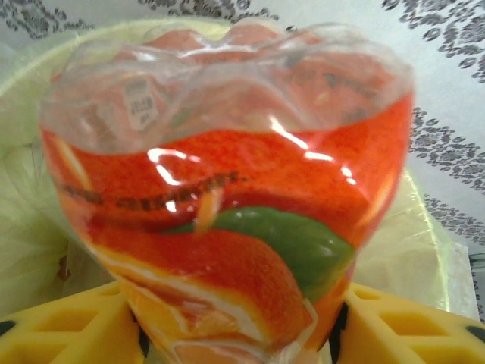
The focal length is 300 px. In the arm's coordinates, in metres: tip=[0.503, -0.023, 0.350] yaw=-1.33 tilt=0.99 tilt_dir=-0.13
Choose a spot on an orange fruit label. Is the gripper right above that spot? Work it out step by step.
Orange fruit label: at (227, 227)
Going straight down, the gripper lands at: (239, 293)
Gap right in the image: about -0.025 m
Gap up in the image: about 0.007 m
Image right, in the arm's axes = (cos(yaw), sin(yaw)) = (cos(-1.33), sin(-1.33)) = (0.238, -0.971)
Image up, in the arm's axes = (-sin(yaw), cos(yaw)) = (0.971, 0.238)
Move = gap right * image right + gap up * image up = -0.025 * (0.238, -0.971) + 0.007 * (0.971, 0.238) = (0.001, 0.026) m
Goal = tip + move = (0.503, -0.023) + (0.001, 0.026) = (0.504, 0.003) m
Distance to move = sqrt(0.001^2 + 0.026^2) = 0.026 m
Lined up (within 0.02 m)? 0.026 >= 0.02, so no
